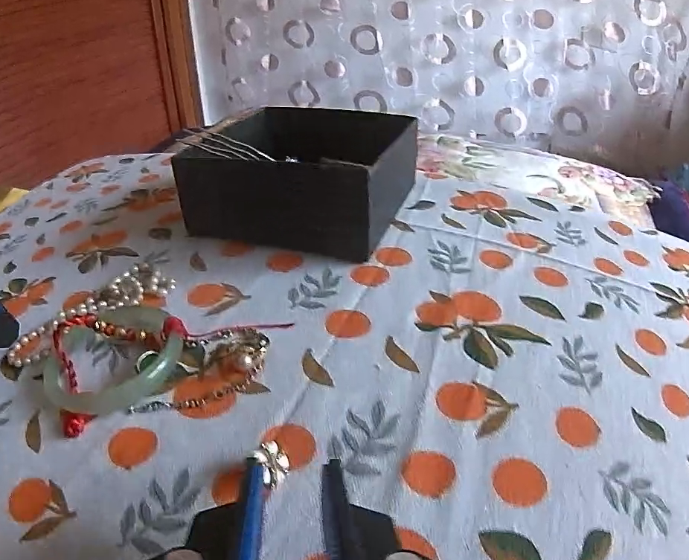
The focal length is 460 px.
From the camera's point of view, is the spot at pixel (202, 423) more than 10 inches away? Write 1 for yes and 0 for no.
0

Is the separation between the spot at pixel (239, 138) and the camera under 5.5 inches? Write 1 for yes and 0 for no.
0

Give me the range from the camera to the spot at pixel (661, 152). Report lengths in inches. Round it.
The camera is 67 inches from the spot at pixel (661, 152).

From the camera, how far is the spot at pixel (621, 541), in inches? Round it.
That's 5 inches.

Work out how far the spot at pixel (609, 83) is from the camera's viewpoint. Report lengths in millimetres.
That's 1653 millimetres.

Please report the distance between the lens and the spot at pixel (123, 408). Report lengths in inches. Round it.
Approximately 7 inches.

